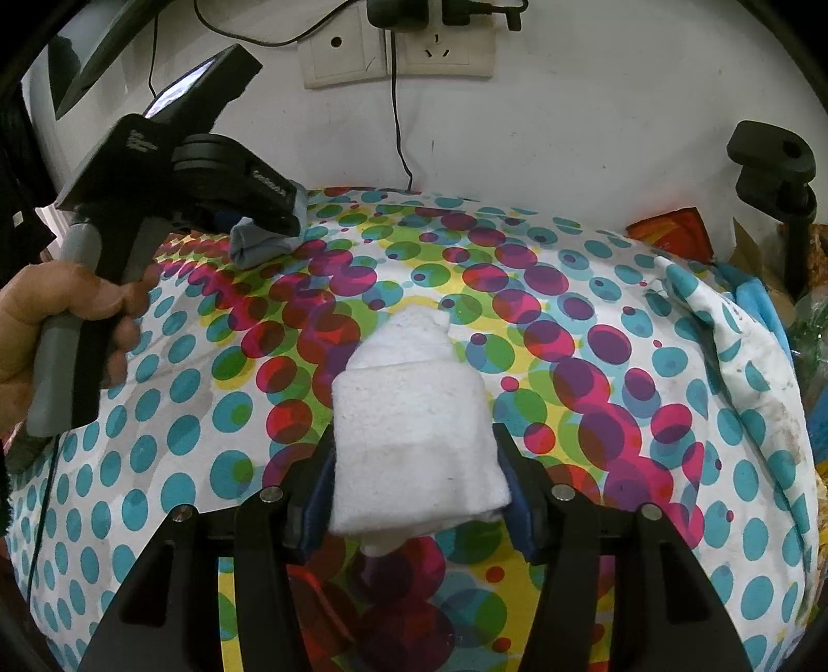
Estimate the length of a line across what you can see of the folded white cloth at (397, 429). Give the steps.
Actual size ~ 5.0 cm
Opposite edges: (335, 444), (490, 409)
Size in the image = sqrt((490 - 335)**2 + (444 - 409)**2) = 159 px
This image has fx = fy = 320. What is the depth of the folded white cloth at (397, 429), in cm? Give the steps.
Distance from the camera = focal length * actual size / size in the image = 320 * 5.0 / 159 = 10.1 cm
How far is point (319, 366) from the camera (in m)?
0.156
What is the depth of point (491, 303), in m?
0.176
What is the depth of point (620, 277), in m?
0.187
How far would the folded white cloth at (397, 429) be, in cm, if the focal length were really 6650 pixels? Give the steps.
Distance from the camera = focal length * actual size / size in the image = 6650 * 5.0 / 159 = 209.1 cm
